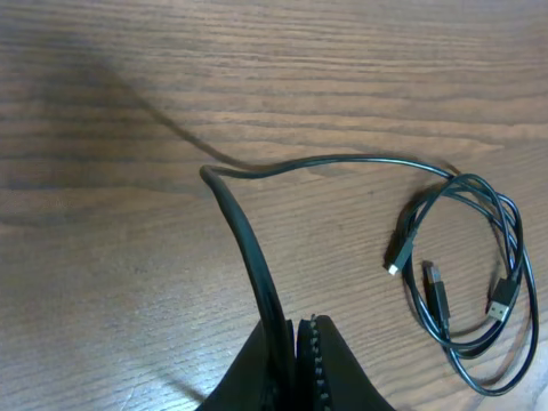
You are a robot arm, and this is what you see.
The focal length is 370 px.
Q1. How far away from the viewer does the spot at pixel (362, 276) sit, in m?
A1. 0.256 m.

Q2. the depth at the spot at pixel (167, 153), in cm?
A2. Maybe 22.6 cm.

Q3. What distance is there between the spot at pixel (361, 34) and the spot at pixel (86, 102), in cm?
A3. Roughly 21.2 cm in a straight line.

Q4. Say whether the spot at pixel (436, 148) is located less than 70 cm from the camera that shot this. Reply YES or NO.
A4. YES

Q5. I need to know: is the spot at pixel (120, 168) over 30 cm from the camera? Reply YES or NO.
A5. NO

